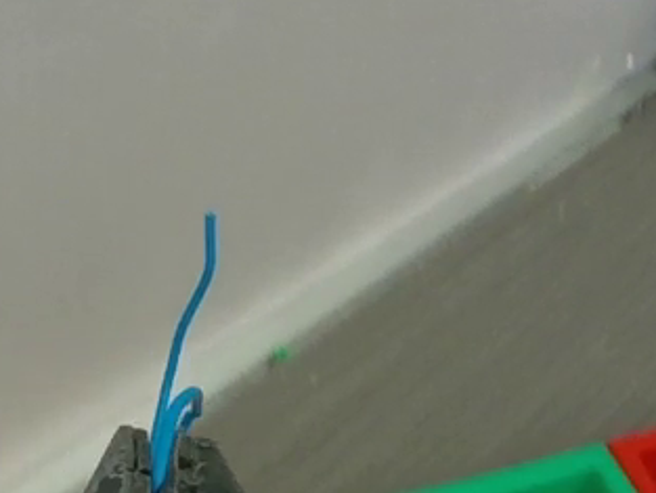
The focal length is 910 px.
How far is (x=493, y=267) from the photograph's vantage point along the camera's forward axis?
0.607 m

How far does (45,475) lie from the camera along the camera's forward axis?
45.3cm

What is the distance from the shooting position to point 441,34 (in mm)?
511

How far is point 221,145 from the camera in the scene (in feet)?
1.374

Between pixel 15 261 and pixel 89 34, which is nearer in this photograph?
pixel 89 34

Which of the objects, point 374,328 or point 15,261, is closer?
point 15,261

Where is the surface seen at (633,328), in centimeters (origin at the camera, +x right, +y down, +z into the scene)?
(18.5, 5.2, 59.0)

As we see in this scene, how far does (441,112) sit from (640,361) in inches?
7.53

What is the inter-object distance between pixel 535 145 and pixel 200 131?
1.204ft

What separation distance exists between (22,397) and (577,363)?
1.075 ft

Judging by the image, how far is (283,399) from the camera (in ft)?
1.676

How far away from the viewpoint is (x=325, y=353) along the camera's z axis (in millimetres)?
537

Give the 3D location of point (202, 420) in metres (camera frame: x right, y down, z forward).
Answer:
(-0.070, 0.096, 0.491)

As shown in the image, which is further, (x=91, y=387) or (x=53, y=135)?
(x=91, y=387)

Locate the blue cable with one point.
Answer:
[181, 328]

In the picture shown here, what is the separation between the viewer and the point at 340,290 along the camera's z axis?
1.891 feet

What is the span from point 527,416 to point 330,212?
0.531 feet

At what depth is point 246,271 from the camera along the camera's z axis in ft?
1.666
